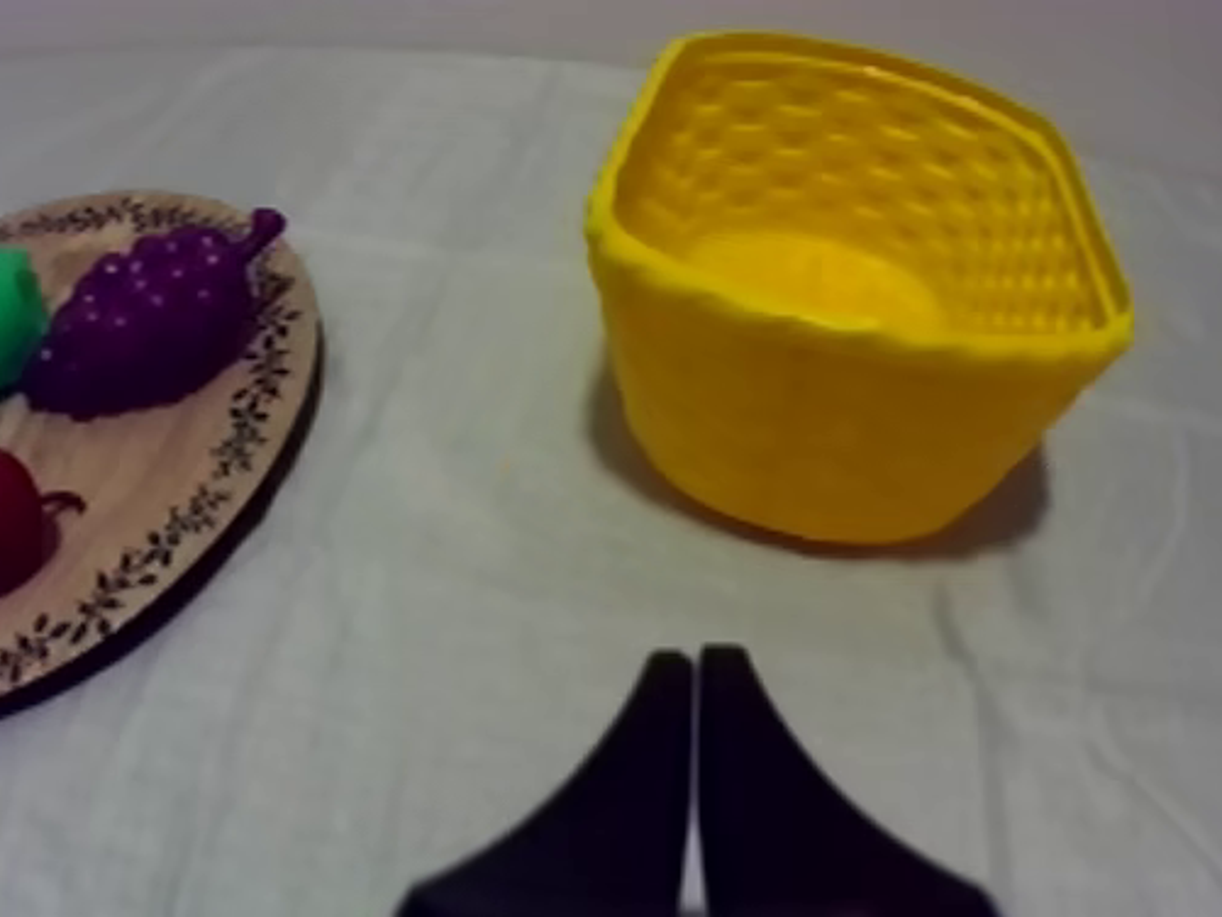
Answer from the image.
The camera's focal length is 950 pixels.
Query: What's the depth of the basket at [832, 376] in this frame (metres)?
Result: 0.267 metres
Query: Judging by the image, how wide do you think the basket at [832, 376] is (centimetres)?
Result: 16.1 centimetres
